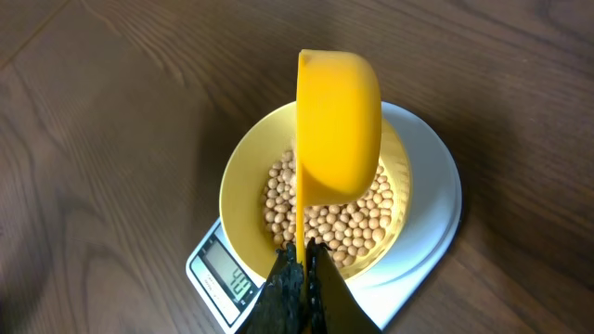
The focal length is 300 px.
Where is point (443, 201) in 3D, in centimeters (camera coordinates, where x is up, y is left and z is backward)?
(-2.3, -9.5, -19.1)

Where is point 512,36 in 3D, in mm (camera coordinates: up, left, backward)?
(111, -188, -256)

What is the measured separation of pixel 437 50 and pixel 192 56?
30.8cm

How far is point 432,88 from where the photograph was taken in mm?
265

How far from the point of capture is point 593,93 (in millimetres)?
217

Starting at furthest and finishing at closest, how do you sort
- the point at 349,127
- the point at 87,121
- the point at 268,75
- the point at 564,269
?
the point at 87,121
the point at 268,75
the point at 564,269
the point at 349,127

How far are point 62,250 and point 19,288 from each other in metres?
0.07

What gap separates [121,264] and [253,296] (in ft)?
0.57

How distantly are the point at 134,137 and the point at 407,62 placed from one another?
0.34 meters

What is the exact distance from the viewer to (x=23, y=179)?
44.8 centimetres

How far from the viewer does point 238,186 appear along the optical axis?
208 mm

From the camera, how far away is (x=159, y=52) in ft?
1.47

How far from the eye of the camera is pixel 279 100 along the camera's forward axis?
1.063 ft

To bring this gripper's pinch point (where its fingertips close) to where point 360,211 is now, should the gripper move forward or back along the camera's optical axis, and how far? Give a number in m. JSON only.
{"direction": "forward", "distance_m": 0.101}

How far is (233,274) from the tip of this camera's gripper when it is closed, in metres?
0.17

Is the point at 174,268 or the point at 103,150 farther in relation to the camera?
the point at 103,150

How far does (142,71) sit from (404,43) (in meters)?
0.37

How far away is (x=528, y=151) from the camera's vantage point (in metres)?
0.22

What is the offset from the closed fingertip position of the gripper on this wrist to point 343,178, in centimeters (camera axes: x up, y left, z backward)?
(3.1, -1.6, -0.4)

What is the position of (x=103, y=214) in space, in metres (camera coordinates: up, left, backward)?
(-0.059, 0.226, -0.355)

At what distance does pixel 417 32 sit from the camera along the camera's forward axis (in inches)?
11.55

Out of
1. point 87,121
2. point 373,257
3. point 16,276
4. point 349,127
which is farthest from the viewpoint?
point 87,121

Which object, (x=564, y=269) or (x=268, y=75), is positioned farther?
(x=268, y=75)

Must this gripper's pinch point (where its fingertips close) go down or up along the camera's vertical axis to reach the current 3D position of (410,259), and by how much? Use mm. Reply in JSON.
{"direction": "down", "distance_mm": 23}

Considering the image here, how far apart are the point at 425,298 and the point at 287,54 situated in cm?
28.0

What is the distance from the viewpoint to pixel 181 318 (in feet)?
0.87
